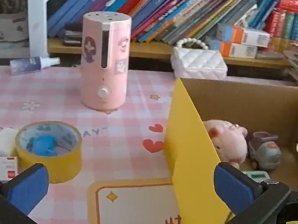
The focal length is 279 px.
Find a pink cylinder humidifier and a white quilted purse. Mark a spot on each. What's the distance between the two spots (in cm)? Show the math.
Pink cylinder humidifier: at (105, 77), depth ≈ 47.0 cm
White quilted purse: at (200, 63), depth ≈ 62.7 cm
Offset across the image ≈ 20.8 cm
Depth offset = 62.7 − 47.0 = 15.7 cm
Distance = √(offset across the image² + depth offset²) = √(20.8² + 15.7²) = 26.1 cm
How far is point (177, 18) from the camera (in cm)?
72.0
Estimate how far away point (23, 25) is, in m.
0.759
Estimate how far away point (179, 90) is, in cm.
35.3
